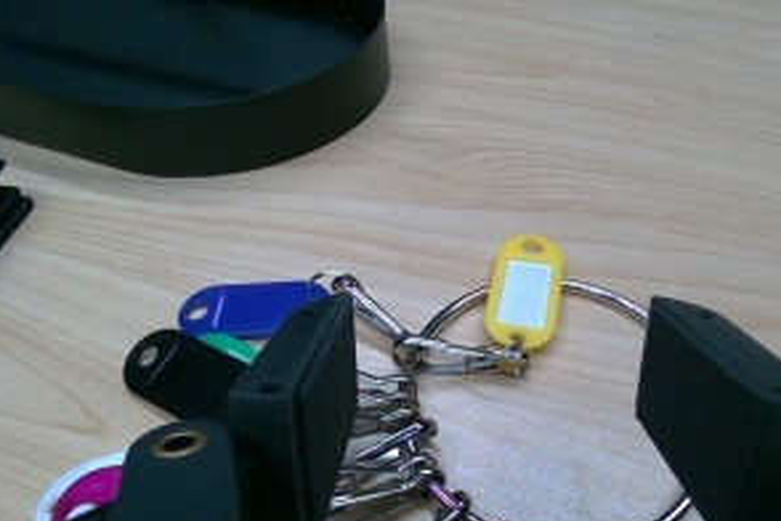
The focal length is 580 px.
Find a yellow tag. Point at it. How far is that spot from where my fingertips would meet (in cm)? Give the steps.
Where the fingertips would meet: at (496, 352), depth ~ 11.2 cm
Yellow tag: at (524, 299), depth ~ 17.5 cm
Forward = object depth - fingertip depth = 17.5 - 11.2 = 6.3 cm
Right of the fingertips ~ 1.4 cm
Down from the fingertips ~ -1.2 cm
Total distance = sqrt(forward**2 + right**2 + down**2) = sqrt(6.3**2 + 1.4**2 + (-1.2)**2) = 6.6 cm
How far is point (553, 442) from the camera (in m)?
0.152
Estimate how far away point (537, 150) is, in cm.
23.8
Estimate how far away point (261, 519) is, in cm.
7.3
